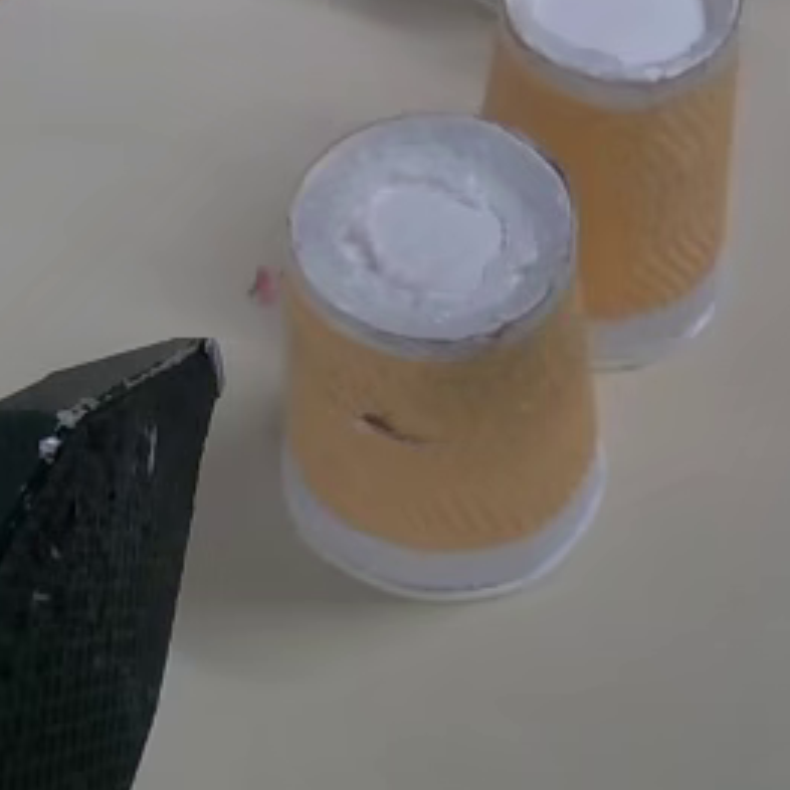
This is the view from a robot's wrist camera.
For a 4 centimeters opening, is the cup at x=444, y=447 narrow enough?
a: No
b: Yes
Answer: a
